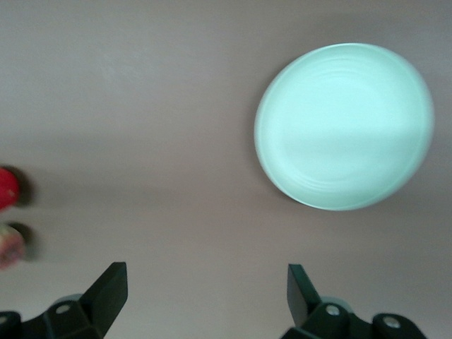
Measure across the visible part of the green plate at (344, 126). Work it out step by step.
Real size ~ 22.7 cm
Opposite edges: (344, 44), (344, 209)
Size in the image = 209 - 44 = 165 px
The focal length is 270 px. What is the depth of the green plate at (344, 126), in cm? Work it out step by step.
Distance = focal length * real size / size in the image = 270 * 22.7 / 165 = 37.1 cm
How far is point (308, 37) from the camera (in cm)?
36.6
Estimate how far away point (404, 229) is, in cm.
41.7
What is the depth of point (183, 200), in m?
0.448
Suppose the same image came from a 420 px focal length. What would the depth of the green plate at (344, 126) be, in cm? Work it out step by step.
Distance = focal length * real size / size in the image = 420 * 22.7 / 165 = 57.8 cm
